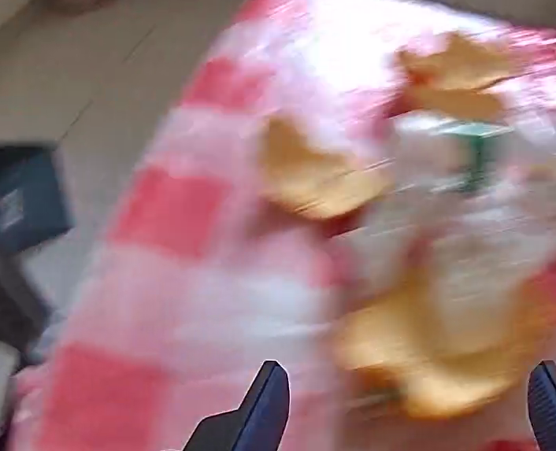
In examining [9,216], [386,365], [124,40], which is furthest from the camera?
[124,40]

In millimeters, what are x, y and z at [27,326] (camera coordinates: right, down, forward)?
(-391, 142, 663)

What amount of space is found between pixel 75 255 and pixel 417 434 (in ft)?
2.33

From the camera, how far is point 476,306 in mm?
196

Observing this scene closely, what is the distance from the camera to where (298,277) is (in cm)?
23.8

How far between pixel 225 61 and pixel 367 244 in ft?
0.67

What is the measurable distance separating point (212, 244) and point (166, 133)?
0.298ft

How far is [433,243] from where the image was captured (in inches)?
8.51

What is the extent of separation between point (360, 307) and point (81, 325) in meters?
0.13

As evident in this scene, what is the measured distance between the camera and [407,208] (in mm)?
219

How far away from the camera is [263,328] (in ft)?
0.72

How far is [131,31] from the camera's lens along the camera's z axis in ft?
3.90

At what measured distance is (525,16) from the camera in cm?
113.8

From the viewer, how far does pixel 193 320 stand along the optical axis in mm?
223

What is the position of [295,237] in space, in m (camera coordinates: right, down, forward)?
(0.009, 0.006, 0.253)

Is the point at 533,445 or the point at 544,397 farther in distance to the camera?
the point at 533,445

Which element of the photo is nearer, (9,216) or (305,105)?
(305,105)

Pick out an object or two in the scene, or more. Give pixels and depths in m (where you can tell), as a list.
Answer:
- clear crinkly wrapper (456, 153)
- crumpled orange-yellow peel (448, 365): 0.193 m
